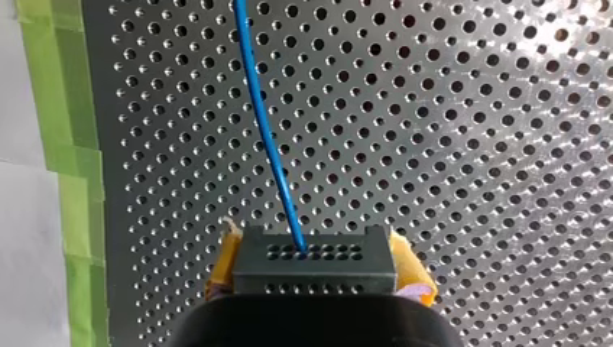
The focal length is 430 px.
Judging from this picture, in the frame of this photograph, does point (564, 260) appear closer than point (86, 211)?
Yes

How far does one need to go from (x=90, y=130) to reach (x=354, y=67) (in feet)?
0.716

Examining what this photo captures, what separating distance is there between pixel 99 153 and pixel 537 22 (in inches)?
13.47

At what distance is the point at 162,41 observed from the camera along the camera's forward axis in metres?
0.320

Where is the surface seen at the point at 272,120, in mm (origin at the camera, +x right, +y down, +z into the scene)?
(-28, -50, 333)

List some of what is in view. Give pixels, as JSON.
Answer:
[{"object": "black connector", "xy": [314, 260]}]

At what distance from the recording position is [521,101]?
308 mm

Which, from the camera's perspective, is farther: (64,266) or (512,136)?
(64,266)

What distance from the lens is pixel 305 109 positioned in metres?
0.327

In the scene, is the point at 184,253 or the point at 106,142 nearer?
the point at 106,142

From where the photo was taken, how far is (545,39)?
29.1 cm

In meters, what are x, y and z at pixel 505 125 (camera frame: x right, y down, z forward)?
(0.143, -0.044, 0.317)

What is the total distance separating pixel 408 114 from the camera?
0.320 meters

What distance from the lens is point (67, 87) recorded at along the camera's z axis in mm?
342

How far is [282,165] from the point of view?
1.141ft

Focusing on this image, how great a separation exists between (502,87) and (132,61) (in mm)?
270

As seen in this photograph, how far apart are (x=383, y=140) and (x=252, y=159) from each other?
0.105 m

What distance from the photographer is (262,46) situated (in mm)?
313
